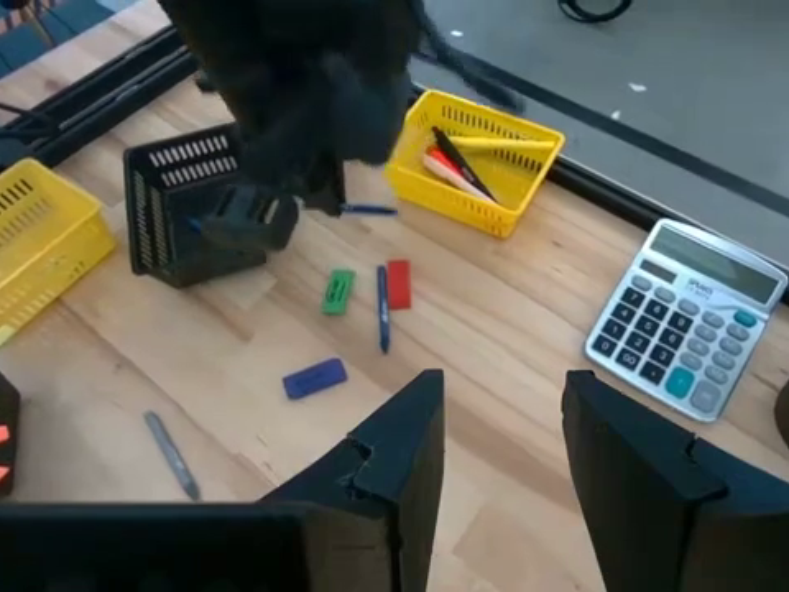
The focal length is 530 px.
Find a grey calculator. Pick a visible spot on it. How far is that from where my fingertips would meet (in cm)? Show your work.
Where the fingertips would meet: pixel (510, 390), depth ~ 10.9 cm
Grey calculator: pixel (684, 318), depth ~ 44.6 cm
Ahead = object depth - fingertip depth = 44.6 - 10.9 = 33.7 cm
Right of the fingertips ~ 17.9 cm
Down from the fingertips ~ -0.3 cm
Total distance = sqrt(ahead**2 + right**2 + down**2) = sqrt(33.7**2 + 17.9**2 + (-0.3)**2) = 38.2 cm
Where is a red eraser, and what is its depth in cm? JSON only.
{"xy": [400, 290], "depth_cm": 48.6}
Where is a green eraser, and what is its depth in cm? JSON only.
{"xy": [341, 280], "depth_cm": 49.1}
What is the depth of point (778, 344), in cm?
45.7
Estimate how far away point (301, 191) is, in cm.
34.9
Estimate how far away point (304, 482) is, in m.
0.062
